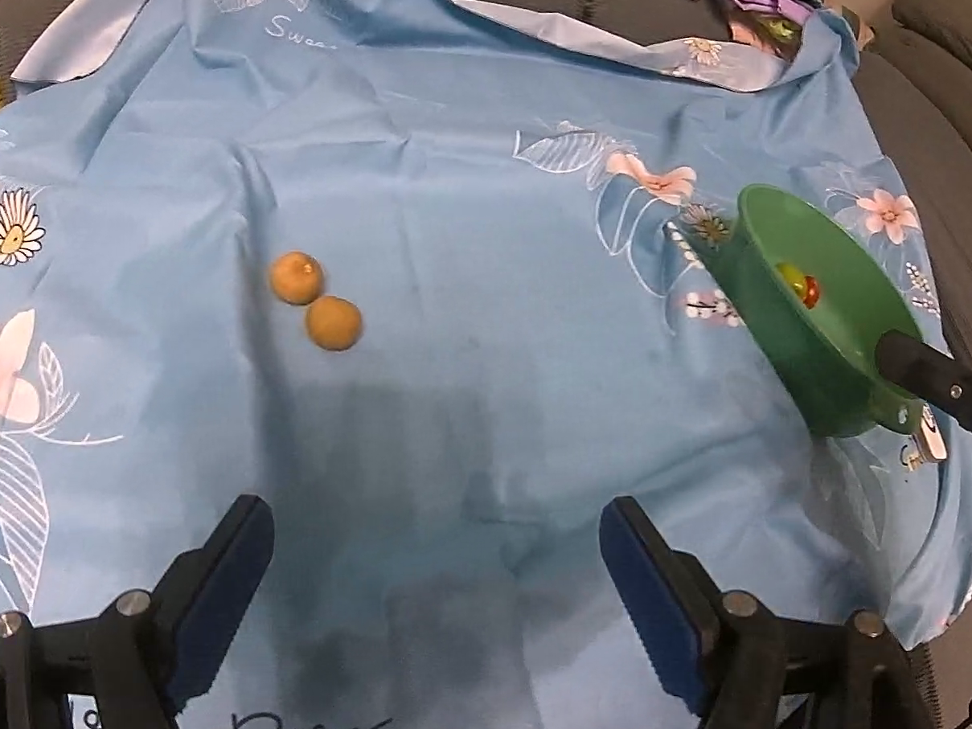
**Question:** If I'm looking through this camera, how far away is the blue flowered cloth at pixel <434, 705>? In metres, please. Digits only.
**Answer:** 0.136

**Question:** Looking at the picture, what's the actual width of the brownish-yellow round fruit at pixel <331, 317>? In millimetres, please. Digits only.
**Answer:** 26

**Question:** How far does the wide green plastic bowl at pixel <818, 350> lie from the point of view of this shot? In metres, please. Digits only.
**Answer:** 0.215

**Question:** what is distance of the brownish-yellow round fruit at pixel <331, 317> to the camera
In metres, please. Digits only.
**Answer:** 0.224

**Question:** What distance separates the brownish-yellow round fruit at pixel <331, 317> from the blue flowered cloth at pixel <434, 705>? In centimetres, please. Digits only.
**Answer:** 16.9

